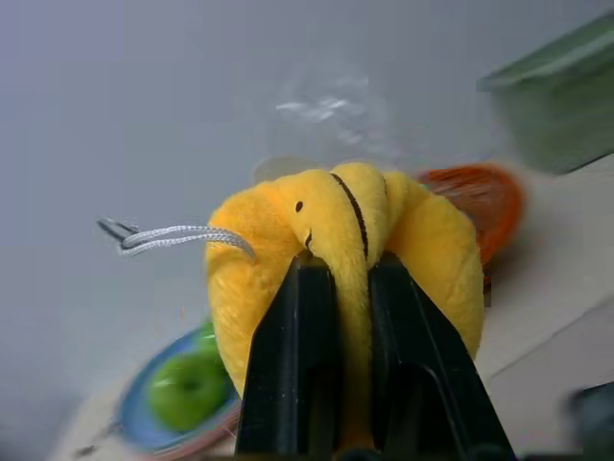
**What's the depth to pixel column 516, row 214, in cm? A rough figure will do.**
34 cm

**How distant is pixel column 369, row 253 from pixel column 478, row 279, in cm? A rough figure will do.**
4 cm

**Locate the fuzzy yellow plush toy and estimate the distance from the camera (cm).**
column 345, row 250, 8 cm

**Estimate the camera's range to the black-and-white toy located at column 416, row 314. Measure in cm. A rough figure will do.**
not in this picture

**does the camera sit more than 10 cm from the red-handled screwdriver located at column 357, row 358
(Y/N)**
can't see any red-handled screwdriver

